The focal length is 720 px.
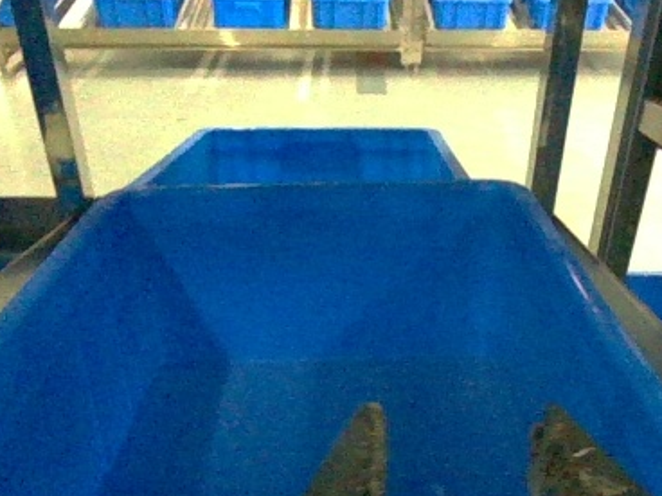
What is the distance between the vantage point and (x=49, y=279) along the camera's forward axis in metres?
0.43

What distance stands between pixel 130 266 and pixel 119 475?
0.15 m

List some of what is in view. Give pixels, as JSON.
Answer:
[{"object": "blue box", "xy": [344, 283]}]

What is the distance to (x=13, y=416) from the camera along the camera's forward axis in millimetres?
365

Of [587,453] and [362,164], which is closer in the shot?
[587,453]

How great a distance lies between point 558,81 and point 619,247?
0.796 ft

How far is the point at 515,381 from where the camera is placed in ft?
1.80

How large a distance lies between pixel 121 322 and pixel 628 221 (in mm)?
698

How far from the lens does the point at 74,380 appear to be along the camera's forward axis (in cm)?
44.3

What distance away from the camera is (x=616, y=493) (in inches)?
3.04

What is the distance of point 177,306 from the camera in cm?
60.5

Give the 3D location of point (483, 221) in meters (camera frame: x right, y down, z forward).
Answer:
(0.122, -0.021, 0.578)

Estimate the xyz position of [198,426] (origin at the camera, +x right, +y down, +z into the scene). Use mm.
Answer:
(-100, 137, 554)

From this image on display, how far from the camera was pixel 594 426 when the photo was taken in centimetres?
36.2

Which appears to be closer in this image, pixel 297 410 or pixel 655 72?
pixel 297 410

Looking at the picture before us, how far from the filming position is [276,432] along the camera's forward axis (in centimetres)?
54.9

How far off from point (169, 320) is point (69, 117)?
476 millimetres
